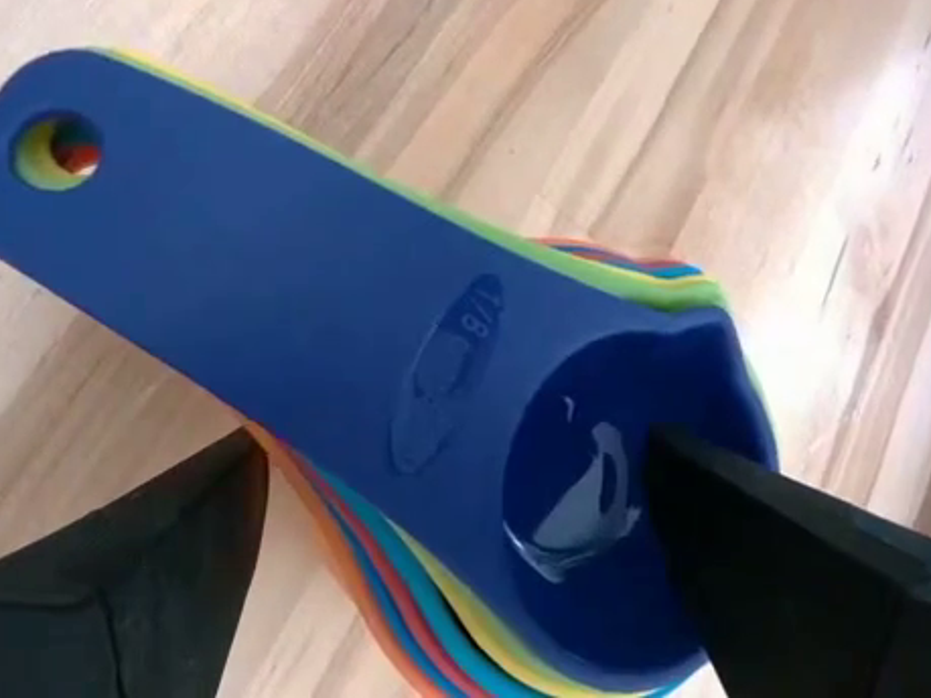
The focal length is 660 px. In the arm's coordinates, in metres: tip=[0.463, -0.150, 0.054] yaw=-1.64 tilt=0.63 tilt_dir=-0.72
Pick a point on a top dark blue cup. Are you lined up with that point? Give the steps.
Top dark blue cup: at (570, 473)
Going straight down, the gripper lands at: (463, 449)
Gap right in the image: about 0.011 m
Gap up in the image: about -0.003 m
Image right, in the arm's axes = (cos(yaw), sin(yaw)) = (cos(-1.64), sin(-1.64)) = (-0.069, -0.998)
Image up, in the arm's axes = (-sin(yaw), cos(yaw)) = (0.998, -0.069)
Move = gap right * image right + gap up * image up = 0.011 * (-0.069, -0.998) + (-0.003) * (0.998, -0.069) = (-0.004, -0.011) m
New position = tip + move = (0.463, -0.150) + (-0.004, -0.011) = (0.459, -0.161) m
Distance to move = sqrt((-0.004)^2 + (-0.011)^2) = 0.012 m
Lined up (within 0.02 m)? 0.012 < 0.02, so yes
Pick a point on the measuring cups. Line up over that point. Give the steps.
Measuring cups: at (364, 354)
Going straight down, the gripper lands at: (463, 449)
Gap right in the image: about -0.026 m
Gap up in the image: about 0.012 m
Image right, in the arm's axes = (cos(yaw), sin(yaw)) = (cos(-1.64), sin(-1.64)) = (-0.069, -0.998)
Image up, in the arm's axes = (-sin(yaw), cos(yaw)) = (0.998, -0.069)
Move = gap right * image right + gap up * image up = -0.026 * (-0.069, -0.998) + 0.012 * (0.998, -0.069) = (0.014, 0.025) m
New position = tip + move = (0.463, -0.150) + (0.014, 0.025) = (0.477, -0.125) m
Distance to move = sqrt(0.014^2 + 0.025^2) = 0.029 m
Lined up before moving (within 0.02 m)? 0.029 >= 0.02, so no
